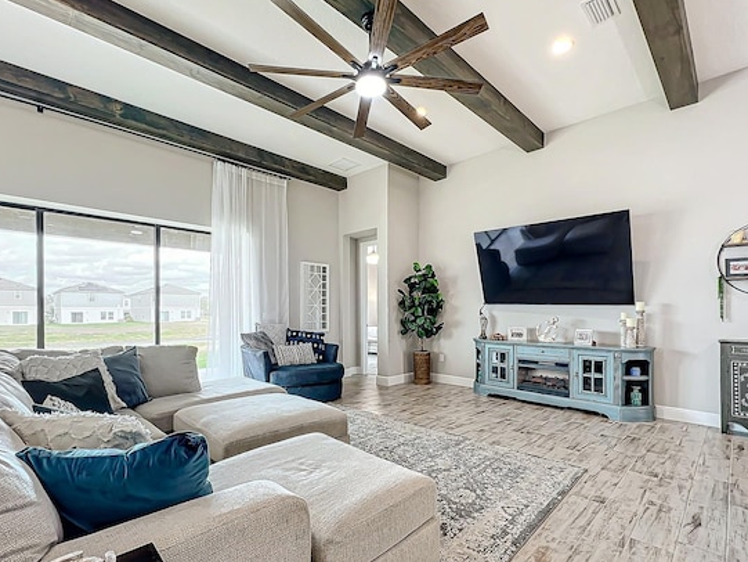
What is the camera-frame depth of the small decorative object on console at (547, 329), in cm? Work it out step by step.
Edges: (551, 316), (551, 342)
Physical size across the view ≈ 32.4 cm
Size in the image = 342 − 316 = 26 px
Focal length ≈ 390 px
Depth = focal length × physical size / size in the image = 390 × 32.4 / 26 = 486.0 cm
